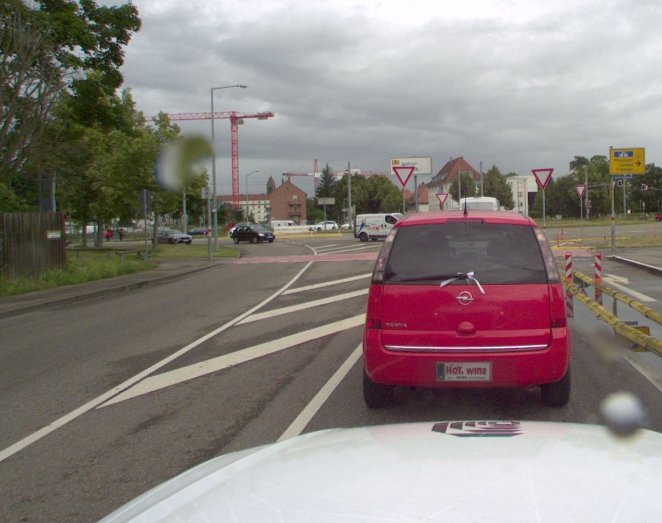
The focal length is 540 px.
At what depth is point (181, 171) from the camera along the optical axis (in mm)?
37296

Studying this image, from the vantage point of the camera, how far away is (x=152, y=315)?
11058mm

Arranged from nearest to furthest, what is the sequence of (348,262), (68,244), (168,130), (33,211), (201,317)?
(201,317) → (33,211) → (68,244) → (348,262) → (168,130)

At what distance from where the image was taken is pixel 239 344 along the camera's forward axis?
7.65 meters

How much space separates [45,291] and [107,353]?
373 inches

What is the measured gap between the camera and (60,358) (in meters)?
7.77

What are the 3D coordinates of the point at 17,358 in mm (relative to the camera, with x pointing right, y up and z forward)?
(-3651, -1130, 8014)

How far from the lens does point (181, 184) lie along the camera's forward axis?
37.2m

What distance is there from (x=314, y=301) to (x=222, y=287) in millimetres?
4936

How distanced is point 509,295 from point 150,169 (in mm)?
34870

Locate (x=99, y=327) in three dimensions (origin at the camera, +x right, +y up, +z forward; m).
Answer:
(-3.51, -1.01, 10.12)

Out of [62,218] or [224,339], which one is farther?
[62,218]

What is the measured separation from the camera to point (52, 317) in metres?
11.9

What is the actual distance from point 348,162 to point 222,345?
63.5 metres

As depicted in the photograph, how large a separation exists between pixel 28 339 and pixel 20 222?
336 inches

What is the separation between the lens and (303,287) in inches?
544

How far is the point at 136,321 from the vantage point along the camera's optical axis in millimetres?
10503

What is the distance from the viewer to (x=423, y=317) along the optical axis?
13.3ft

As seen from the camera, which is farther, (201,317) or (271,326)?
(201,317)

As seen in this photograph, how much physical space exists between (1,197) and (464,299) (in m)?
15.4

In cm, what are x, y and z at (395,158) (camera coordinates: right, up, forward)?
(292, 437, 2305)

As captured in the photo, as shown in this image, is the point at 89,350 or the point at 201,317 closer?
the point at 89,350

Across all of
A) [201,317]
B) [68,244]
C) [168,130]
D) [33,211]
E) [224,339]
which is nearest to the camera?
[224,339]
